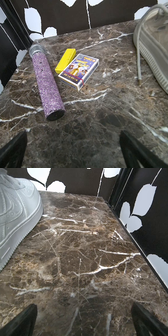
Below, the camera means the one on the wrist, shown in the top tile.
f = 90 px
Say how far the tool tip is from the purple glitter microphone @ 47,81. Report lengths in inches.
4.8 inches
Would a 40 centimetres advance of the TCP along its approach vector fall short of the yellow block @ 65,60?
no
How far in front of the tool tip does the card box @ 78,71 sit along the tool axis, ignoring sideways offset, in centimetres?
14.1 centimetres
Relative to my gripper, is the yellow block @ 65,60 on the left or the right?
left
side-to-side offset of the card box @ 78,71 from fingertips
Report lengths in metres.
right by 0.016 metres
